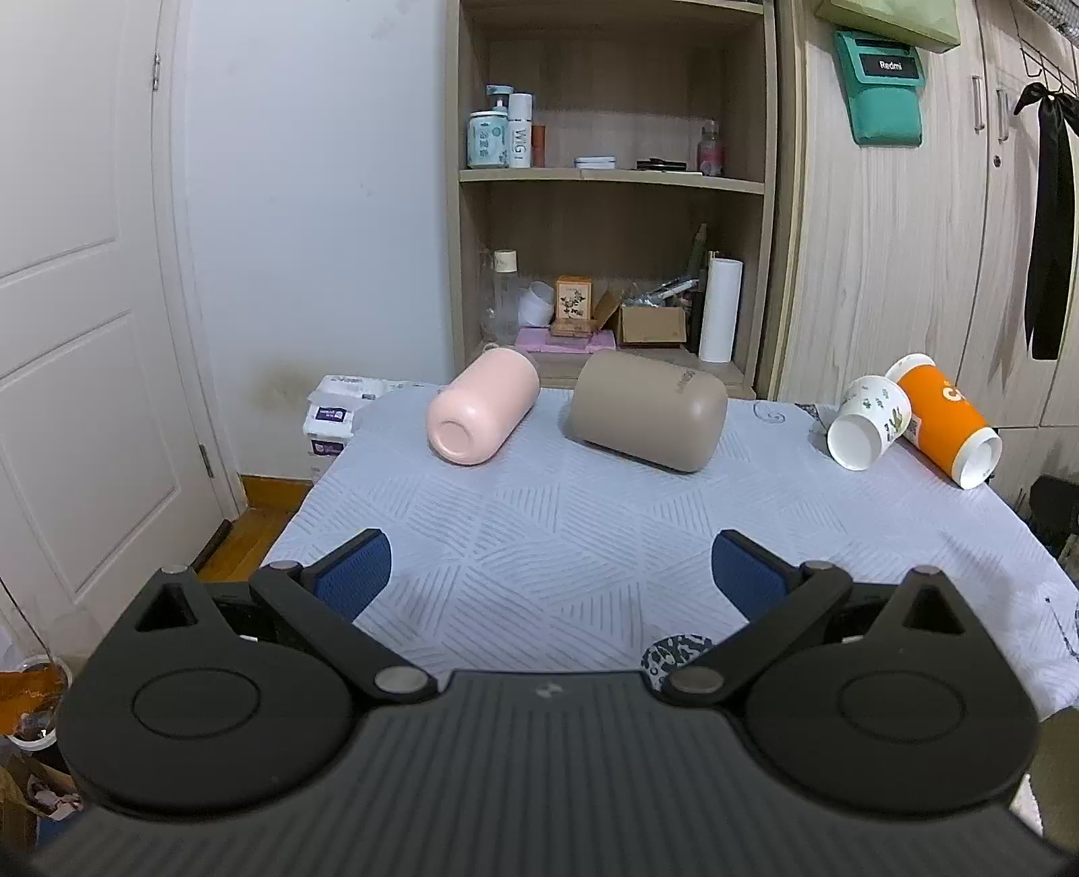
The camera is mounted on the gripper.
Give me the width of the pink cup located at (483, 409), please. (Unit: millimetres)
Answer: About 61 mm.
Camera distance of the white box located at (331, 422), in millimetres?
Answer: About 916 mm.
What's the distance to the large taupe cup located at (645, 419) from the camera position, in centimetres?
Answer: About 35.3 cm.
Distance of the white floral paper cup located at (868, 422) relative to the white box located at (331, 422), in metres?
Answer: About 0.889 m.
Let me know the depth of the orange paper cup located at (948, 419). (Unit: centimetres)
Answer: About 34.5 cm.
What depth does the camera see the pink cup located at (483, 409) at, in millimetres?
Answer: About 352 mm.
